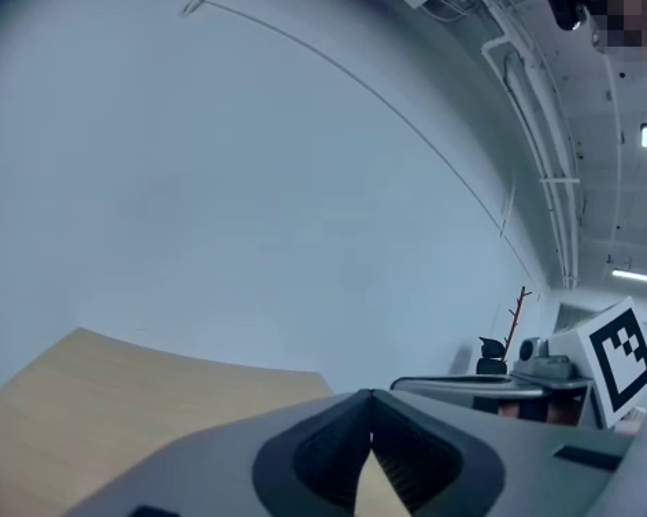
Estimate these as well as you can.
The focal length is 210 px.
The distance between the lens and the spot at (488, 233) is 1.416 meters.
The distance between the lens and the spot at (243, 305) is 0.753 meters.
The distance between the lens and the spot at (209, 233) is 0.699 meters.
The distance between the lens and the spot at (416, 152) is 1.068 meters.
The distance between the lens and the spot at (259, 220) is 0.770 meters.
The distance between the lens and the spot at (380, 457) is 0.076 meters.
